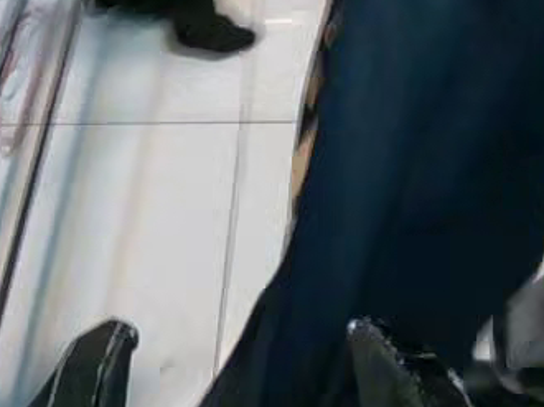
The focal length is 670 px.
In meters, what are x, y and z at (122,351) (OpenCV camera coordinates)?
(-0.023, 0.023, 0.102)

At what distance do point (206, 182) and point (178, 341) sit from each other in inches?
10.47

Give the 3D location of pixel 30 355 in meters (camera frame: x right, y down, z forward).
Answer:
(-0.359, 0.226, 0.960)

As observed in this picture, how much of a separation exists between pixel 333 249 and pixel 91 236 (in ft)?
3.207

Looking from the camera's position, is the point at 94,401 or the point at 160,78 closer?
the point at 94,401

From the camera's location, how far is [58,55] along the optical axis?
4.033 feet

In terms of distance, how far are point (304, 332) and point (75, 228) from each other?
99.6 cm

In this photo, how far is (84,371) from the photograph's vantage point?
0.089 meters

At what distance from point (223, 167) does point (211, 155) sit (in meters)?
0.031

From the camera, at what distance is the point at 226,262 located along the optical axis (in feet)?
3.283

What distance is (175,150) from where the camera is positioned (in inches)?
43.73

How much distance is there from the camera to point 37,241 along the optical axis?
3.438 ft

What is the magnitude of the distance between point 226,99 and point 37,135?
1.115ft

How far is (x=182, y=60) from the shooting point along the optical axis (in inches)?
47.59

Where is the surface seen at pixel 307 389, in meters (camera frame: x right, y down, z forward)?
(0.006, 0.030, 0.110)

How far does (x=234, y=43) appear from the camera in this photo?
1.198m

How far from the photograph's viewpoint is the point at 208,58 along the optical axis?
1.206 m

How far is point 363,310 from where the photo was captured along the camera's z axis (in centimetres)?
11.8

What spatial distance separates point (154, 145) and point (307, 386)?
103.8cm
